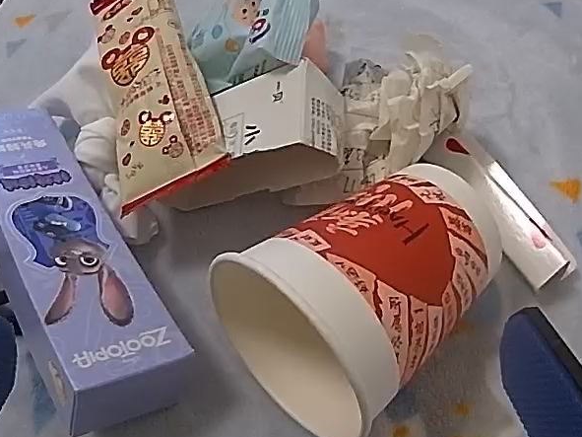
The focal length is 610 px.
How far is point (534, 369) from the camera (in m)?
0.096
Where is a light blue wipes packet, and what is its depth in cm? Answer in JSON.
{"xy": [256, 18], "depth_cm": 23.1}
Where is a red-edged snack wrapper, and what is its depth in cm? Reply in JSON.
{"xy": [158, 97], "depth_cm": 24.5}
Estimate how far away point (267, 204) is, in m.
0.264
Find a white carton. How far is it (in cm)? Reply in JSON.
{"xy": [281, 131], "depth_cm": 21.7}
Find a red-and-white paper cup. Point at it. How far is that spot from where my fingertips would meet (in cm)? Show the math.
Where the fingertips would meet: at (264, 330), depth ≈ 12.9 cm
Red-and-white paper cup: at (359, 289), depth ≈ 16.1 cm
Ahead = object depth − fingertip depth = 16.1 − 12.9 = 3.2 cm
Right of the fingertips ≈ 2.6 cm
Down from the fingertips ≈ -0.2 cm
Total distance = √(ahead² + right² + down²) = √(3.2² + 2.6² + (-0.2)²) = 4.1 cm
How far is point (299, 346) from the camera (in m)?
0.207
